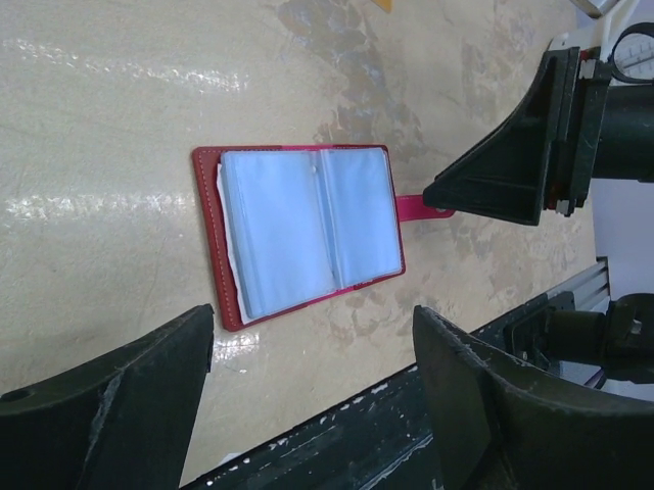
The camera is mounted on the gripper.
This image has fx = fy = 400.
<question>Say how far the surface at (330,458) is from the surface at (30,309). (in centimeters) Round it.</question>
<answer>It comes to 20 centimeters.</answer>
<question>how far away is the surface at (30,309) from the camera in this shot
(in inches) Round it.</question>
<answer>It's roughly 7 inches from the lens.</answer>
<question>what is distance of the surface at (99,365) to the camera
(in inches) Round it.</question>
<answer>3 inches from the camera.</answer>
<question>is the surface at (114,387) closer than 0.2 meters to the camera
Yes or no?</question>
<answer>yes</answer>
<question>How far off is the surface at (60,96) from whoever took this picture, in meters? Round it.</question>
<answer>Roughly 0.18 meters.</answer>
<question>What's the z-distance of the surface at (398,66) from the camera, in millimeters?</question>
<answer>334 millimeters or so.</answer>
